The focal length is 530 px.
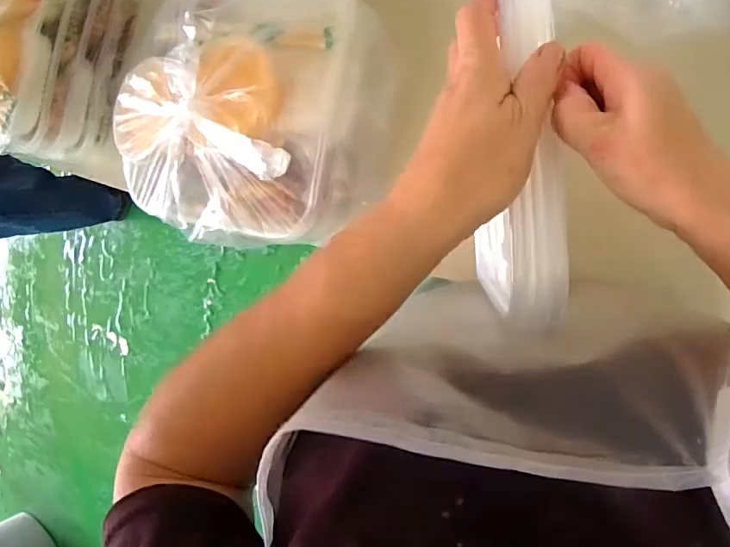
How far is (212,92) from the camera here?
0.409 m

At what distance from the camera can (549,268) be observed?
25.5 cm

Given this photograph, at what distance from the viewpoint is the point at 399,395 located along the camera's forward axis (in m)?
0.207

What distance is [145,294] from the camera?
5.603 feet

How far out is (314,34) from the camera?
410mm

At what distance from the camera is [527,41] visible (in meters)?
0.240

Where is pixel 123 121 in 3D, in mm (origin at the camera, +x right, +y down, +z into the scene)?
(-241, -133, 458)

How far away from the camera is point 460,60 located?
9.19 inches

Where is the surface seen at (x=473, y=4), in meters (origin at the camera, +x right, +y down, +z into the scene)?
(0.049, -0.136, 0.239)

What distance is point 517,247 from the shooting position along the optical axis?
0.255 metres

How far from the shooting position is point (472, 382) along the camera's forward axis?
0.701 feet
